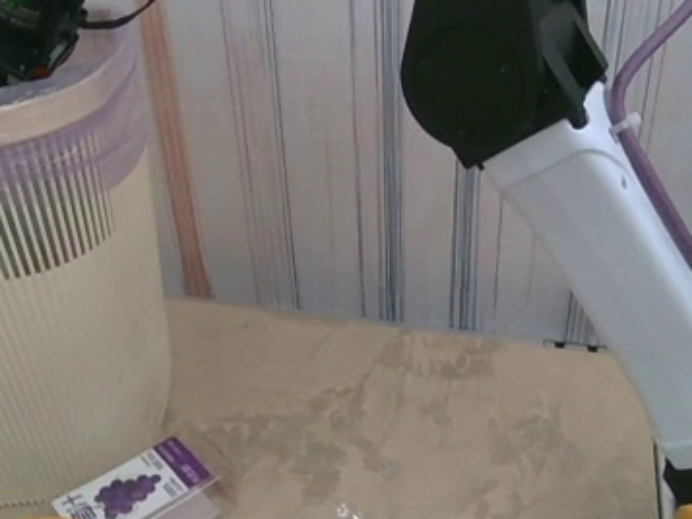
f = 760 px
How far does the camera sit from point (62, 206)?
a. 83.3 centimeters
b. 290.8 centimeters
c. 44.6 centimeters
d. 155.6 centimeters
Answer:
c
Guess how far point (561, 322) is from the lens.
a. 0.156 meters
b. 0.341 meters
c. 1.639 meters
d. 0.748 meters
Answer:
d
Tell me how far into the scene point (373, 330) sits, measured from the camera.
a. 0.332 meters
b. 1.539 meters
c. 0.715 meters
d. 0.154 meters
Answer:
c
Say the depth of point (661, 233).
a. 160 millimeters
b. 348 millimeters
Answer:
b
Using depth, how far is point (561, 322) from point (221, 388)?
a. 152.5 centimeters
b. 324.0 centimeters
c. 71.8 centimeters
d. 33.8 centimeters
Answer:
d
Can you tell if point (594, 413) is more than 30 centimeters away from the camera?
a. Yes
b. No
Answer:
a
